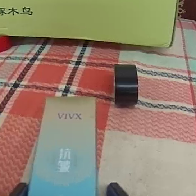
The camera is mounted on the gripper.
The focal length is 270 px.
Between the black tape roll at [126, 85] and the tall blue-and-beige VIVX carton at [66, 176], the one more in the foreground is the tall blue-and-beige VIVX carton.
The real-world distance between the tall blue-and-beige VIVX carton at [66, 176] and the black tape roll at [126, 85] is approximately 4.2 in.
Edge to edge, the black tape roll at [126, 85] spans 0.8 in.
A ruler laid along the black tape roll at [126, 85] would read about 1.4 in.
